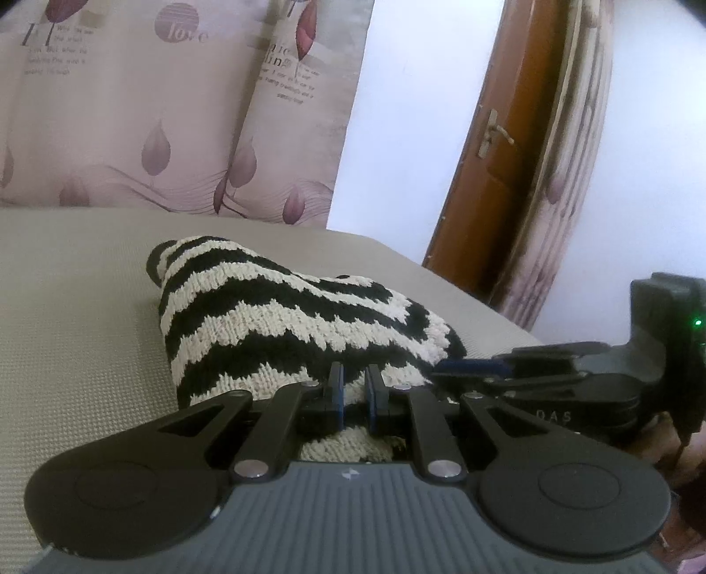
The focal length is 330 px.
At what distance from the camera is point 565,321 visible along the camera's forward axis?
1.31 m

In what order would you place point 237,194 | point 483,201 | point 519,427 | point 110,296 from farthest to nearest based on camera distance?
point 483,201 → point 237,194 → point 110,296 → point 519,427

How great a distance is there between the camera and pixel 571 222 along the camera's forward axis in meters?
1.22

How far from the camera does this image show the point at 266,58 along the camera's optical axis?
1.418ft

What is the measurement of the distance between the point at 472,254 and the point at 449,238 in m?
0.18

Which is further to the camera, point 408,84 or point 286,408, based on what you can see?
point 408,84

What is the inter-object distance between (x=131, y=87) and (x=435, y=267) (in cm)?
95.6

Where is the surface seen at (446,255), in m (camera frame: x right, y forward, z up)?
(0.304, 1.060, 0.150)

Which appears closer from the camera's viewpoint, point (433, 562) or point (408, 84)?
point (433, 562)

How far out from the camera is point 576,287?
4.169 ft

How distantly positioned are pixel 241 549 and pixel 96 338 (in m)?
0.22

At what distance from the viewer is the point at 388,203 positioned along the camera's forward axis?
2.681 feet

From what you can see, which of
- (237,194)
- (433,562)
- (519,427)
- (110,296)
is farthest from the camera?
(237,194)

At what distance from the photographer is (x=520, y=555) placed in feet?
0.12

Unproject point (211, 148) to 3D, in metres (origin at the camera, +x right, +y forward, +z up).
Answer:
(-0.247, 0.493, 0.264)

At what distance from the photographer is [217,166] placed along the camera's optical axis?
0.52 metres

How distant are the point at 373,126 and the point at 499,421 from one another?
2.463ft

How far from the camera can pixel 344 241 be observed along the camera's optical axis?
652 mm

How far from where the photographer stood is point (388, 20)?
22.18 inches

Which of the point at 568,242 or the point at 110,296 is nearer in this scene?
the point at 110,296

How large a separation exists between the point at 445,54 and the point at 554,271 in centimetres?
104.9

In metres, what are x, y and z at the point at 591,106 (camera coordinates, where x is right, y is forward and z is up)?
(1.029, 0.971, 0.845)

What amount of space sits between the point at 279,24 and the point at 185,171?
1.001ft
